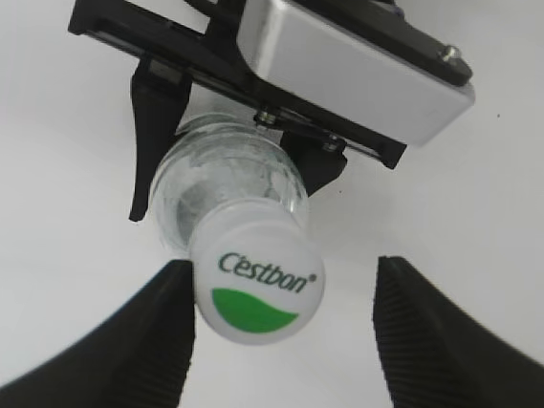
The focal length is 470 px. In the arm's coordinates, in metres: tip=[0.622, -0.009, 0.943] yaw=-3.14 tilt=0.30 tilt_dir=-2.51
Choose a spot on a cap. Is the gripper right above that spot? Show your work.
Cap: pixel (256, 269)
Where the gripper would land: (288, 293)
Gap right in the picture ≈ -0.012 m
Gap up in the picture ≈ 0.015 m
Picture right, in the arm's axes = (cos(yaw), sin(yaw)) = (cos(-3.14), sin(-3.14)) = (-1.000, -0.002)
Picture up, in the arm's axes = (-sin(yaw), cos(yaw)) = (0.002, -1.000)
Move = gap right × picture right + gap up × picture up = -0.012 × (-1.000, -0.002) + 0.015 × (0.002, -1.000) = (0.012, -0.015) m
New position = tip + move = (0.622, -0.009) + (0.012, -0.015) = (0.634, -0.024) m
Distance to move = √(0.012² + (-0.015)²) = 0.019 m
Lined up (within 0.02 m)? 0.019 < 0.02, so yes
